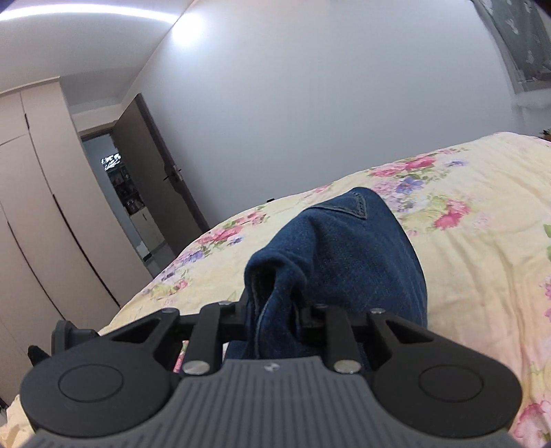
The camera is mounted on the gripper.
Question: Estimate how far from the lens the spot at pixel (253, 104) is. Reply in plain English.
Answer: Along the camera's viewing axis, the spot at pixel (253, 104) is 2.18m out.

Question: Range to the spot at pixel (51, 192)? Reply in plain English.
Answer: The distance between the lens and the spot at pixel (51, 192) is 1.48m.

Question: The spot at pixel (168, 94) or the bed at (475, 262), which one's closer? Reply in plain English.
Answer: Comparing how far the bed at (475, 262) and the spot at pixel (168, 94) are from the camera, the nearer is the bed at (475, 262).

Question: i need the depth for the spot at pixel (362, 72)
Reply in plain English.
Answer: Relative to the camera, the spot at pixel (362, 72) sits at a depth of 1.71m.

